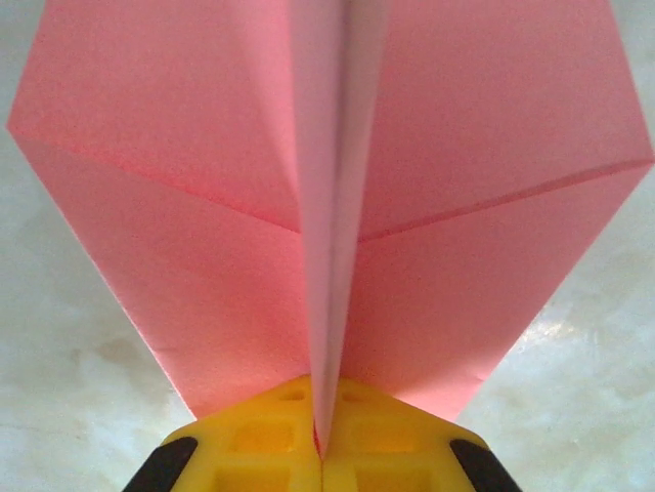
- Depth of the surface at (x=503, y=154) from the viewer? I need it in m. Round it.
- around 0.08 m
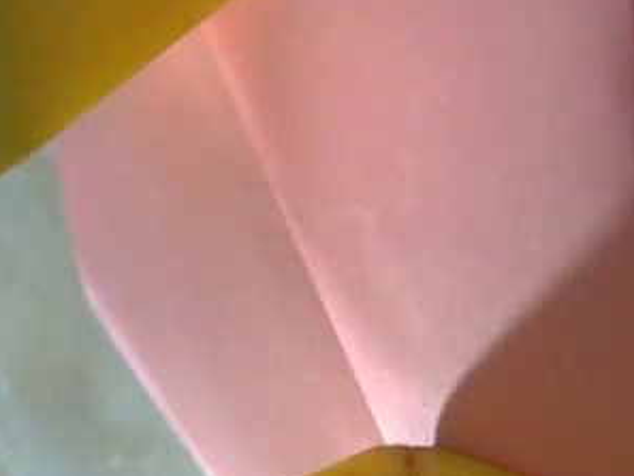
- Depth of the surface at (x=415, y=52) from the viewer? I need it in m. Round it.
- around 0.08 m
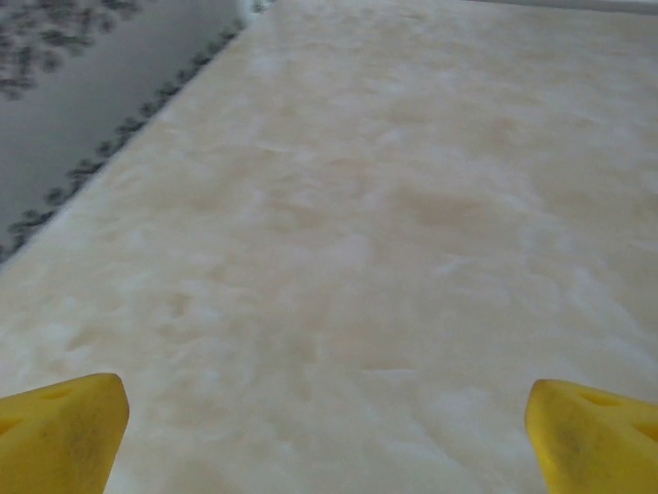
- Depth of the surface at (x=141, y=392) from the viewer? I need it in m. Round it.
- around 0.18 m
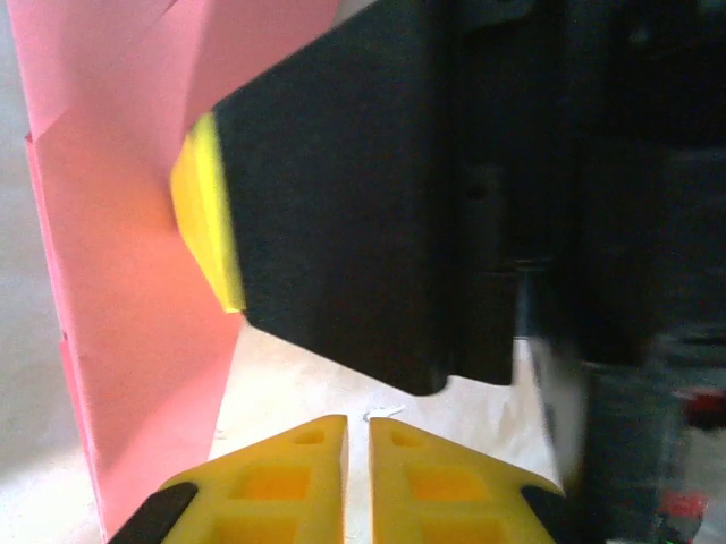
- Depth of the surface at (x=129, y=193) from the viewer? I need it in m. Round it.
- around 0.10 m
